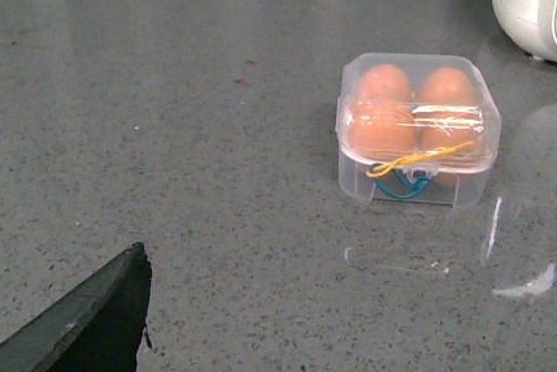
The distance from the camera to the box at (x=421, y=130) is 30.7 cm.
Taken left-right from the claw, the box at (x=421, y=130) is located 5.5 cm to the right.
